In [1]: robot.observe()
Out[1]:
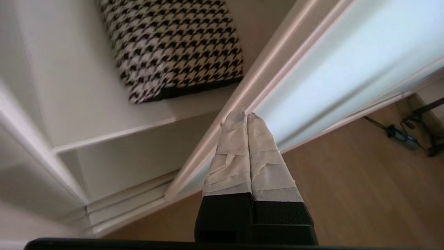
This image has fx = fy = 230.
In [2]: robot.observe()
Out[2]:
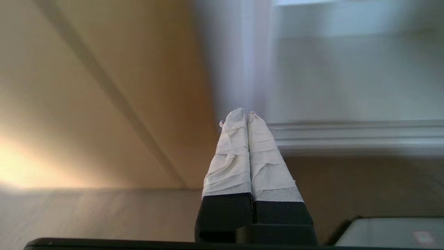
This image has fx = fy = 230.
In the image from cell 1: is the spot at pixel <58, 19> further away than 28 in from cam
no
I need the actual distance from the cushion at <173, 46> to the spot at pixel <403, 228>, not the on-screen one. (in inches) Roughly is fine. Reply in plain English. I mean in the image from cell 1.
Going straight from the cushion at <173, 46> to the spot at pixel <403, 228> covers 59 in.
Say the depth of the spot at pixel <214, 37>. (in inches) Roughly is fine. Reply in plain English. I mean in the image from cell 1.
In camera coordinates, the spot at pixel <214, 37> has a depth of 18 in.
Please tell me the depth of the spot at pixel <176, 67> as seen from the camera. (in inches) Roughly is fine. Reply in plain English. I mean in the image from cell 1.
Along the camera's viewing axis, the spot at pixel <176, 67> is 16 in out.
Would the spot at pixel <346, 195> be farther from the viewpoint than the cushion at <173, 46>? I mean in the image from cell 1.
yes
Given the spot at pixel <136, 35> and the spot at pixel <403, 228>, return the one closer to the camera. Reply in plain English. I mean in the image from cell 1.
For the spot at pixel <136, 35> versus the spot at pixel <403, 228>, closer to the camera is the spot at pixel <136, 35>.
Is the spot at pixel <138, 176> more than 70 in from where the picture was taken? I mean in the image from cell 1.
no
